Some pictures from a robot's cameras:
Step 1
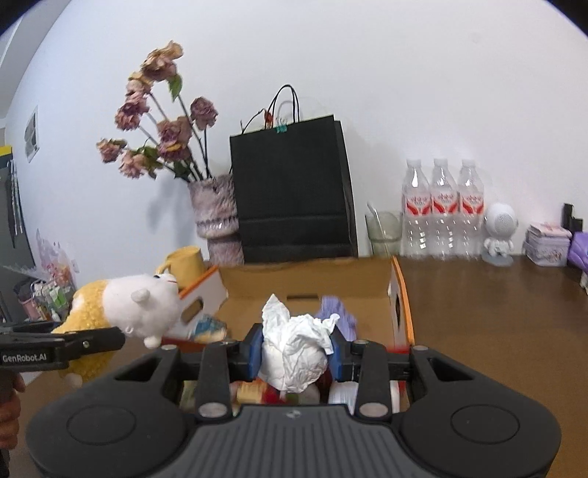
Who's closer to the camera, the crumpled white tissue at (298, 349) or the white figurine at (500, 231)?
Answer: the crumpled white tissue
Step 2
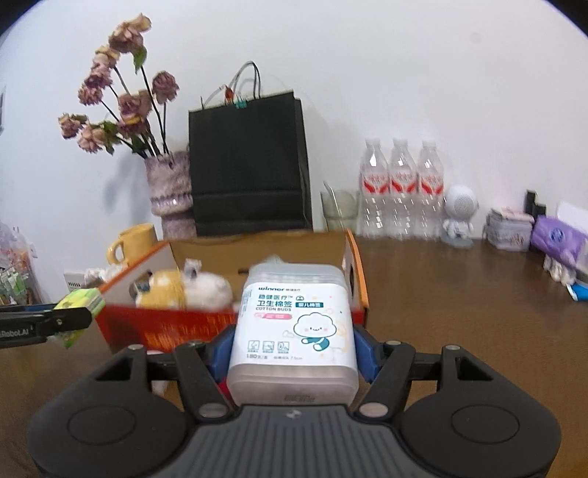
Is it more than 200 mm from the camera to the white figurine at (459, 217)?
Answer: yep
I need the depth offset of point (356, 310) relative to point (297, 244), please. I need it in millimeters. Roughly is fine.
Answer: -214 mm
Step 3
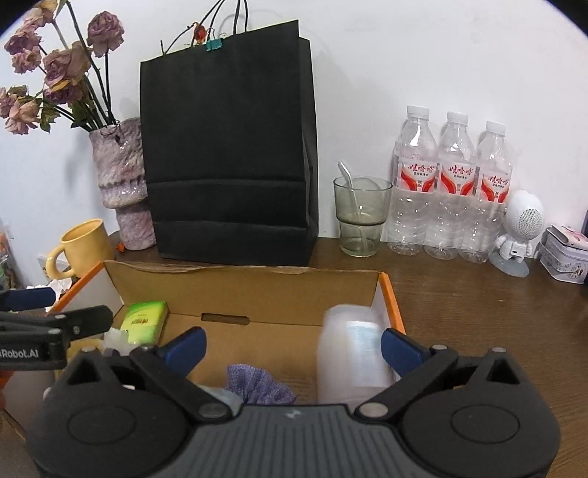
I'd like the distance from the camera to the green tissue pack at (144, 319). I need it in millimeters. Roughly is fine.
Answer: 263 mm
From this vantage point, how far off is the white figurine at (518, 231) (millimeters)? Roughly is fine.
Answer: 317 mm
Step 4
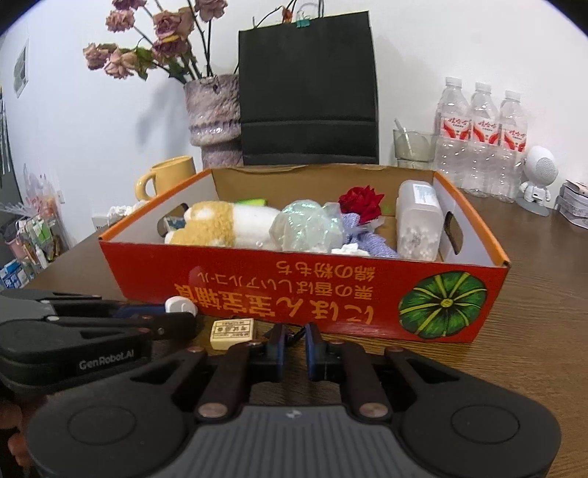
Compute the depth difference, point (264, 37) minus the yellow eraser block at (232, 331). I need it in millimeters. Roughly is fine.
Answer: 175 mm
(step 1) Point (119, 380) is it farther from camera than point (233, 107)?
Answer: nope
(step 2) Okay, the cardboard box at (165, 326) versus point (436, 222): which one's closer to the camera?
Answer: the cardboard box at (165, 326)
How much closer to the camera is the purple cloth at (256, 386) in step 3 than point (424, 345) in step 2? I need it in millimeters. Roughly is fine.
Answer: 83 mm
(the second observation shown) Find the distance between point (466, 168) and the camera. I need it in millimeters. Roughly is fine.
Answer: 521 mm
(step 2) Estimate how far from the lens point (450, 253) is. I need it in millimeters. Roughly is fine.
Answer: 498 mm
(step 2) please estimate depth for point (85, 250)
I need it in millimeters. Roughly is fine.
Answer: 891 mm
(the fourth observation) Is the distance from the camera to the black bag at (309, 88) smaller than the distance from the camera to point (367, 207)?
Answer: nope
